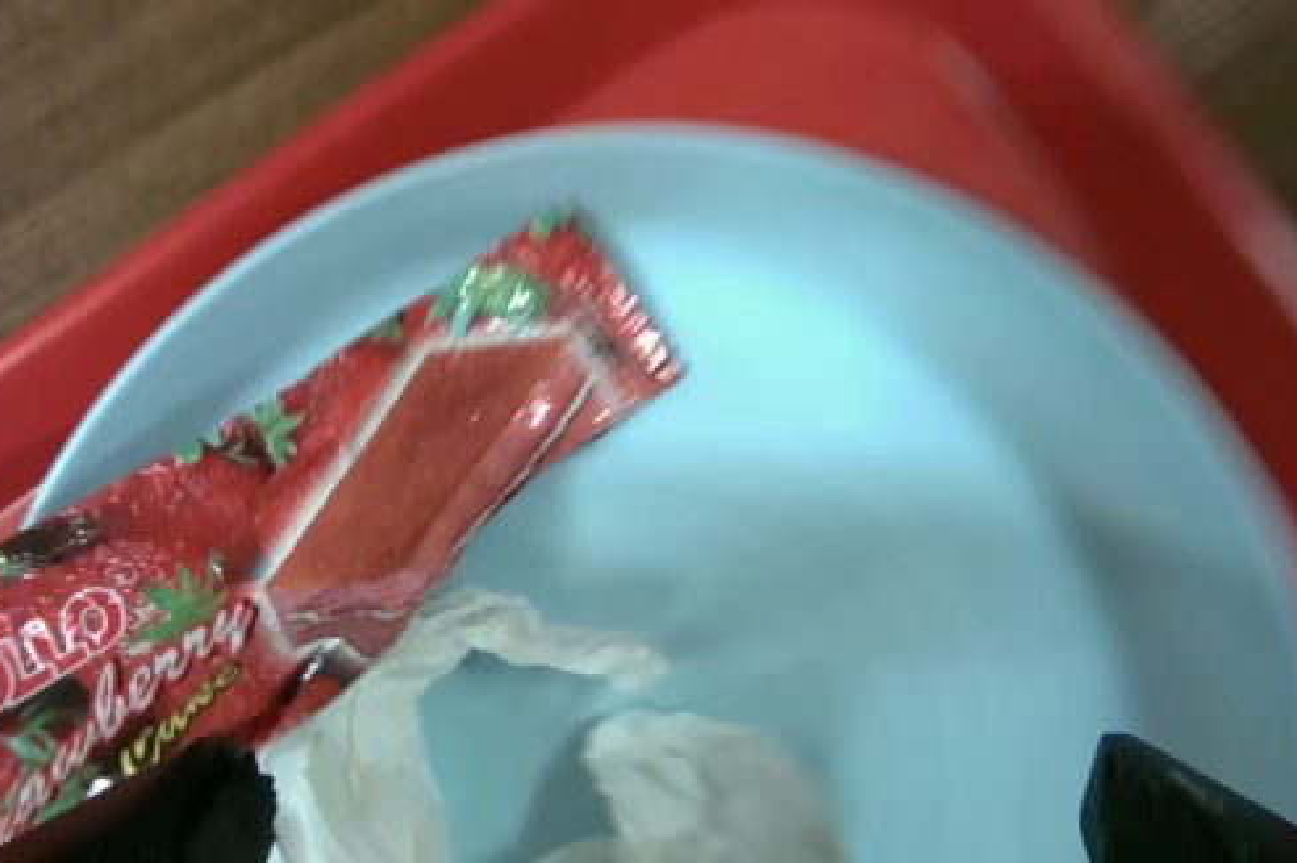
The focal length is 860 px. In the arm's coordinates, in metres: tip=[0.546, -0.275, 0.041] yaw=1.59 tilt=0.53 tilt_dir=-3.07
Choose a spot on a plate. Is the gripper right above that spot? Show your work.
Plate: at (966, 527)
Where the gripper would land: (677, 716)
Offset right in the image ≈ 0.044 m
Offset up in the image ≈ 0.028 m
Image right, in the arm's axes = (cos(yaw), sin(yaw)) = (cos(1.59), sin(1.59)) = (-0.019, 1.000)
Image up, in the arm's axes = (-sin(yaw), cos(yaw)) = (-1.000, -0.019)
Move = offset right × image right + offset up × image up = 0.044 × (-0.019, 1.000) + 0.028 × (-1.000, -0.019) = (-0.029, 0.043) m
Target = tip + move = (0.546, -0.275) + (-0.029, 0.043) = (0.517, -0.232) m
Distance to move = √((-0.029)² + 0.043²) = 0.052 m
Lined up (within 0.02 m)? 0.052 ≥ 0.02, so no
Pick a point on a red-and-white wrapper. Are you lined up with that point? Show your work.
Red-and-white wrapper: at (285, 551)
Where the gripper would land: (677, 716)
Offset right in the image ≈ -0.051 m
Offset up in the image ≈ 0.024 m
Image right, in the arm's axes = (cos(yaw), sin(yaw)) = (cos(1.59), sin(1.59)) = (-0.019, 1.000)
Image up, in the arm's axes = (-sin(yaw), cos(yaw)) = (-1.000, -0.019)
Move = offset right × image right + offset up × image up = -0.051 × (-0.019, 1.000) + 0.024 × (-1.000, -0.019) = (-0.023, -0.051) m
Target = tip + move = (0.546, -0.275) + (-0.023, -0.051) = (0.523, -0.326) m
Distance to move = √((-0.023)² + (-0.051)²) = 0.056 m
Lined up (within 0.02 m)? 0.056 ≥ 0.02, so no
